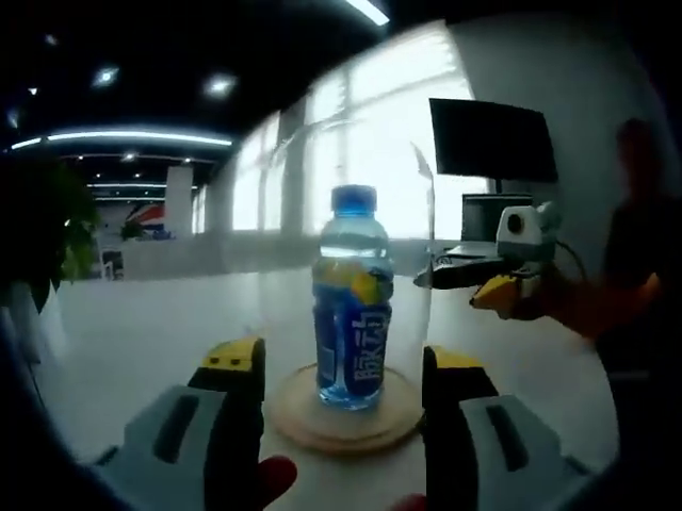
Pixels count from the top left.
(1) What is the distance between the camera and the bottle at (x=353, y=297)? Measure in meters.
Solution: roughly 0.165 meters
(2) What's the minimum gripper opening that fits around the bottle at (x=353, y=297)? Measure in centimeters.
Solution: roughly 6.2 centimeters
